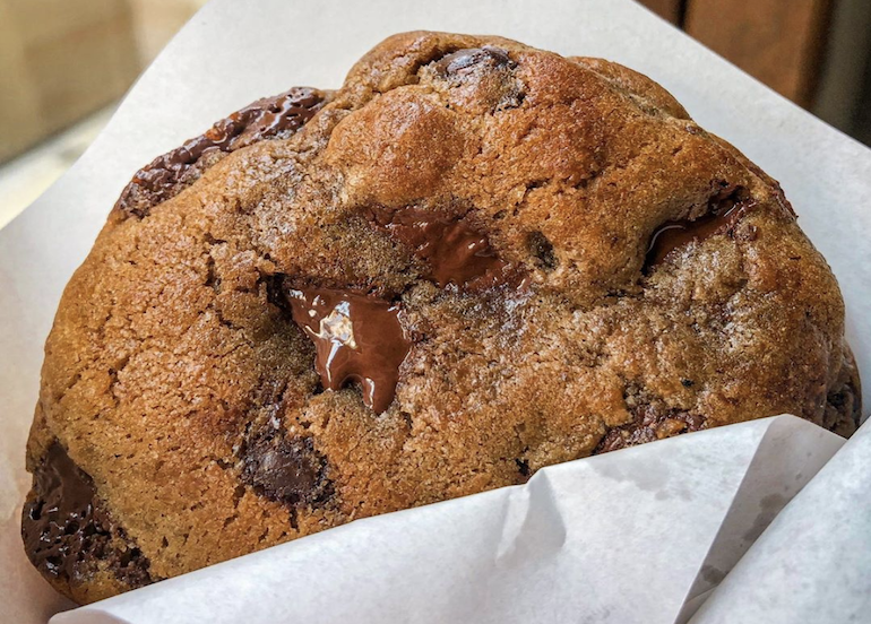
- The golden brown cookie crust at pixel column 475, row 360 from the dark chocolate chunk at pixel column 217, row 146, distance, in inches?
- about 1.9 in
- Say how far pixel column 320, row 305 is from pixel column 204, row 75. (in inches)
- about 2.8 in
- Pixel column 506, row 371 is how far from the camera, in inches?
- about 6.0 in
